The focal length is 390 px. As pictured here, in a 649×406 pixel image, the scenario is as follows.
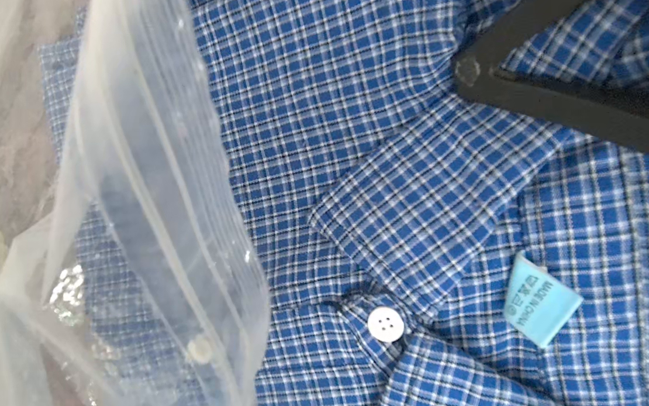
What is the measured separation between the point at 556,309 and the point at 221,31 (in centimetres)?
15.5

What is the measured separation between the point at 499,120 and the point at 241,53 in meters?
0.10

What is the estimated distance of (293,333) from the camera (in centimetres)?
15.7

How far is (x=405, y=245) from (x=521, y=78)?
6.1 centimetres

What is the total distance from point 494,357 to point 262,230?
0.10m

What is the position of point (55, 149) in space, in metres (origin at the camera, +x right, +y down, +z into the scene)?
(-0.134, -0.025, 0.175)

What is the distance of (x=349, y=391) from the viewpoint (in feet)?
0.52

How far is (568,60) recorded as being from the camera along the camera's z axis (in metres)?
0.14

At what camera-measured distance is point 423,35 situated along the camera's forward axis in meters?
0.15

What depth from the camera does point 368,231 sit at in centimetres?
15.1

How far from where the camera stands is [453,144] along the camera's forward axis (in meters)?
0.15

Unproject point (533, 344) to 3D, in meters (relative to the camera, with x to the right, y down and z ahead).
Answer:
(0.071, 0.047, 0.154)

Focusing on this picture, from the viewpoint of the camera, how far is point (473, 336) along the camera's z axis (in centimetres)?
15.7

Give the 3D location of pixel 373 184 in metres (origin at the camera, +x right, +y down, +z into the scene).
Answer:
(0.017, -0.006, 0.153)

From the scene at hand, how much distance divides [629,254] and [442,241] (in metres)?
0.06

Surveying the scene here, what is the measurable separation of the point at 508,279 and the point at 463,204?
31 millimetres

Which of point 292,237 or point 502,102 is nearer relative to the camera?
point 502,102

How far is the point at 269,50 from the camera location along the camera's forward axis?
15.3 centimetres

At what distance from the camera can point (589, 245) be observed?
14.8 centimetres
